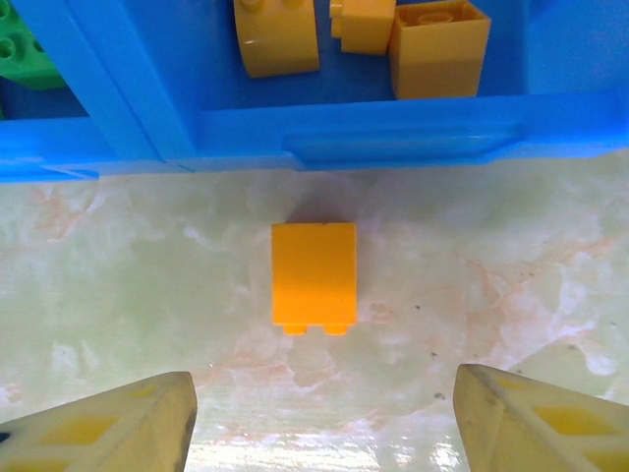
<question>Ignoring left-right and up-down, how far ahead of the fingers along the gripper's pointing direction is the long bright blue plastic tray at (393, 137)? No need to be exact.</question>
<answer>Close to 51 mm.</answer>
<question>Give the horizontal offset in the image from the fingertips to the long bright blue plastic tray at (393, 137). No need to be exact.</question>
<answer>Approximately 22 mm to the right.</answer>
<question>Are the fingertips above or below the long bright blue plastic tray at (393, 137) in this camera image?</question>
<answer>The fingertips appear below the long bright blue plastic tray at (393, 137) in the camera image.</answer>
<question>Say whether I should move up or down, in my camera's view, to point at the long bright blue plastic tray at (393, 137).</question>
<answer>The gripper should go up.</answer>
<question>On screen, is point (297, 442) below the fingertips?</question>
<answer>Yes.</answer>
